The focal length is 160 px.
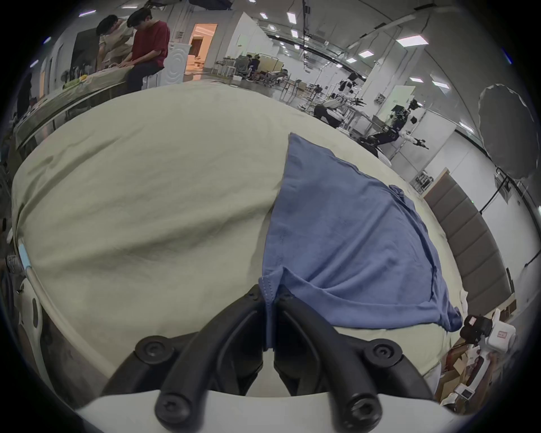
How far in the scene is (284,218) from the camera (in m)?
0.19

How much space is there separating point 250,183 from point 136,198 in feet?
0.46

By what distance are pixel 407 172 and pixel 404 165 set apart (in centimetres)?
23.1

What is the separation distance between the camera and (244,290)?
0.12m

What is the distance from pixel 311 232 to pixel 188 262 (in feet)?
0.45

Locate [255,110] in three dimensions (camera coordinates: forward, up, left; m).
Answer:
(0.472, 0.369, 0.050)

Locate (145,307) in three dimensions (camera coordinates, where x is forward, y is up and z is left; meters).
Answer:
(0.083, -0.067, 0.094)

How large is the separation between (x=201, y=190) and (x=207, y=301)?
119mm

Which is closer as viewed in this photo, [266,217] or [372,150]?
[266,217]

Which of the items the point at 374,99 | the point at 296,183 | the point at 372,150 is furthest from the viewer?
the point at 374,99

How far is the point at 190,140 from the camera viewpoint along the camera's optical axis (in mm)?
227

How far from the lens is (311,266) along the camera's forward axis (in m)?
0.15

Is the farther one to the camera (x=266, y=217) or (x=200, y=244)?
(x=266, y=217)

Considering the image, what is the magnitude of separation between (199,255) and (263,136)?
0.30 m

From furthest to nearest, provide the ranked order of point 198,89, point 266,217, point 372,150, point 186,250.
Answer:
1. point 372,150
2. point 198,89
3. point 266,217
4. point 186,250

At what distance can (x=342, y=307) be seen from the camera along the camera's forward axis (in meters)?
0.13

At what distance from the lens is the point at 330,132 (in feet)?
2.25

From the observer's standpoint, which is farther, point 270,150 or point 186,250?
point 270,150

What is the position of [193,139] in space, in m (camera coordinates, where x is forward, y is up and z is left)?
(0.231, 0.131, 0.130)

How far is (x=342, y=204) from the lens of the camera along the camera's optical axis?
0.773 feet

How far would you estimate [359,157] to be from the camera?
609mm

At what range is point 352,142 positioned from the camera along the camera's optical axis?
801mm

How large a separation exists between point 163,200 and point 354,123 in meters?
4.41
